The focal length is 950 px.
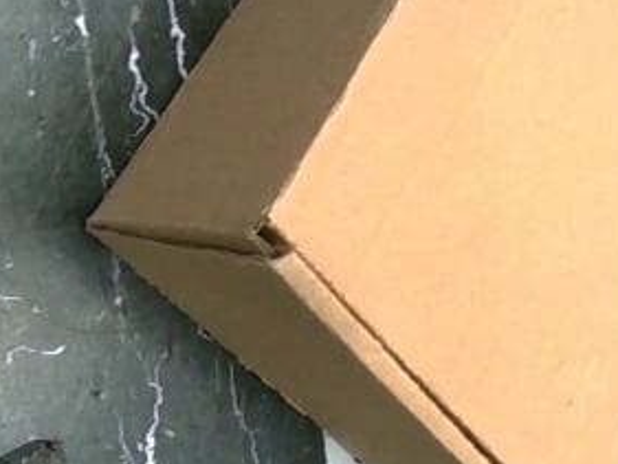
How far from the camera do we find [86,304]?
21.1cm

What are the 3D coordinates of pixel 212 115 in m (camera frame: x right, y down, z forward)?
(-0.020, -0.023, 0.202)

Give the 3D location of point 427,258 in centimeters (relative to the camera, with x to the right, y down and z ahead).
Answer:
(2.4, 0.6, 19.3)

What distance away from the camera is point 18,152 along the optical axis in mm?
198

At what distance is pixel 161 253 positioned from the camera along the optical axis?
0.641 ft

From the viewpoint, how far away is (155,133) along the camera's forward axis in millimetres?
217

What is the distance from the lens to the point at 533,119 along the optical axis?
0.21 meters

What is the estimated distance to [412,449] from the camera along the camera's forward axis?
0.742ft

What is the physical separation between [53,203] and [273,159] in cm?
5.7

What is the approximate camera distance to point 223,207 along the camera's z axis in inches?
6.87

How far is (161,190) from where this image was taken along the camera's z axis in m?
0.20

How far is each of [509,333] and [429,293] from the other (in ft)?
0.10

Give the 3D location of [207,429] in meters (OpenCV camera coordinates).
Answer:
(-0.025, 0.050, 0.237)

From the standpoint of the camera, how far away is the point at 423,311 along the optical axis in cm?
19.2
